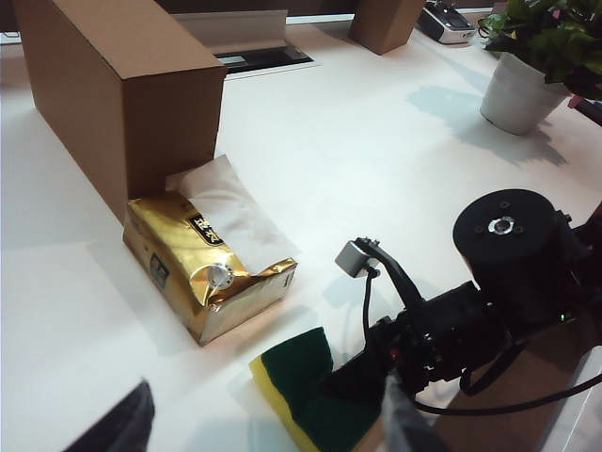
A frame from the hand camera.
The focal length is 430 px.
[INFO] the gold tissue pack L/R of the gripper: left
[INFO] end effector to the upright brown cardboard box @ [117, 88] axial (cm): 26
[INFO] TCP correction for the upright brown cardboard box (cm; count left and up as positive): +14, +1
